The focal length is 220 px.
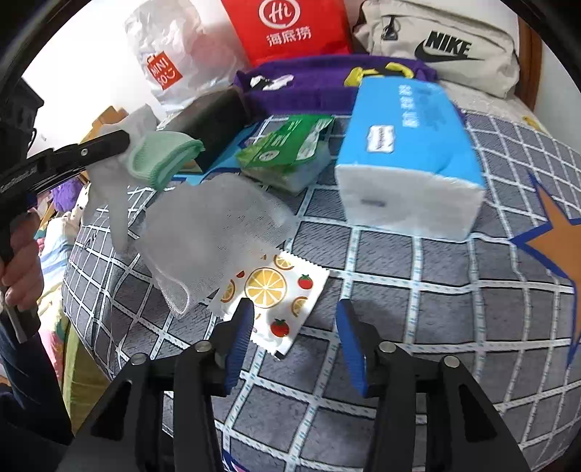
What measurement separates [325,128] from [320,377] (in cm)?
21.5

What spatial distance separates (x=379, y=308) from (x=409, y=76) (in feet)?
1.057

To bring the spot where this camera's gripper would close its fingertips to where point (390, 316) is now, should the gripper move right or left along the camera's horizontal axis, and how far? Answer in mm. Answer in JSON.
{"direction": "right", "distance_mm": 54}

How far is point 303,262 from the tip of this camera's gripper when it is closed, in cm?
3.2

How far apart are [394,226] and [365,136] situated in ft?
0.200

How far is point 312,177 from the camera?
0.595ft

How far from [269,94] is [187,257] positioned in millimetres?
230

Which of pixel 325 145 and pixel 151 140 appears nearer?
pixel 151 140

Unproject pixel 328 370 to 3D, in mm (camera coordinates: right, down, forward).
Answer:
(18, 69, 110)

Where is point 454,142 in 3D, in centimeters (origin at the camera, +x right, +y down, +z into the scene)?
(9.4, -6.1, 9.6)

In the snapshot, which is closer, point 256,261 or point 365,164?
point 365,164

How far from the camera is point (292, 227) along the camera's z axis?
0.536 feet

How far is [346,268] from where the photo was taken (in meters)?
0.138

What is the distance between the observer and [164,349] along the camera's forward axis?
13.9 centimetres

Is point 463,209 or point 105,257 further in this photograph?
point 105,257

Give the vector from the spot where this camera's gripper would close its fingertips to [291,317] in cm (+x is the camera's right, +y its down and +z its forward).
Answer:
(-0.3, 0.7, 0.4)

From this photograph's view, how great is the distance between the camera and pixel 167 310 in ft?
0.519

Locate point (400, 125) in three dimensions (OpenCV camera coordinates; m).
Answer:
(0.065, -0.074, 0.111)

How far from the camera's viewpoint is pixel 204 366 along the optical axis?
0.067 metres

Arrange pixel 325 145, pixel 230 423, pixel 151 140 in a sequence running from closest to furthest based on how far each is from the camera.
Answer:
pixel 230 423
pixel 151 140
pixel 325 145

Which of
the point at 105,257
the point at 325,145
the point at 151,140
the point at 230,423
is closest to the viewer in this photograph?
the point at 230,423

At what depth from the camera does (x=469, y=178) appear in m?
0.086

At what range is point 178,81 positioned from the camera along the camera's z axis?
0.351m

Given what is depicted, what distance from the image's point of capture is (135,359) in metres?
0.061

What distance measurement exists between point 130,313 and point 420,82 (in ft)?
1.143

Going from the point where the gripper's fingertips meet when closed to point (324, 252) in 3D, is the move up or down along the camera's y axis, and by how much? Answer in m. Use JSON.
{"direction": "up", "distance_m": 0.033}

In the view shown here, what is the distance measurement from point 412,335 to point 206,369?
105mm
